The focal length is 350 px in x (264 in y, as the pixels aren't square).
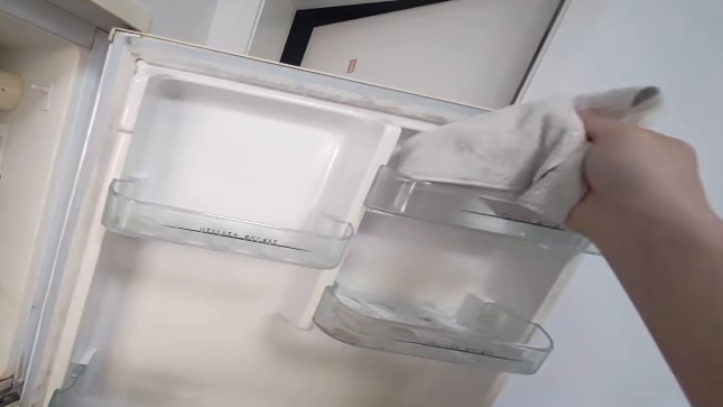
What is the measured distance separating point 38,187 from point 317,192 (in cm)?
30.7

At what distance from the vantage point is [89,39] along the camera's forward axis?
0.889 feet

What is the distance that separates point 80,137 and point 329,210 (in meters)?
0.281

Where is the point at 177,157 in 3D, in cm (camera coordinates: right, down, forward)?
(-16.5, -5.9, 29.6)

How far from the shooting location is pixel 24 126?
0.942ft

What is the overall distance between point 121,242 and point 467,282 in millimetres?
375

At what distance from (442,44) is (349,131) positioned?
43.62 inches

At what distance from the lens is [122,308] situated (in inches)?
12.31

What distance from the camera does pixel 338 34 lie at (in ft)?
4.841

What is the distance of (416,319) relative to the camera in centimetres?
41.6

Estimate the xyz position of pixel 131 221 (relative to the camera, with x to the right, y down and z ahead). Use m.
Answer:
(-0.159, 0.018, 0.215)

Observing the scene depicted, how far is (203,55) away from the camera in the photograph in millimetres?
280

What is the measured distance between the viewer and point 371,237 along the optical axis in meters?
0.400

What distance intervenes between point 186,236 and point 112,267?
0.492 feet

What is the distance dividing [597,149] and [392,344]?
0.228m

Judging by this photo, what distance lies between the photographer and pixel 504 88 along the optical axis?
1213mm

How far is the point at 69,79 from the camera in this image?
0.271 meters

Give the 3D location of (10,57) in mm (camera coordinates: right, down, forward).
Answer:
(-409, -245, 303)
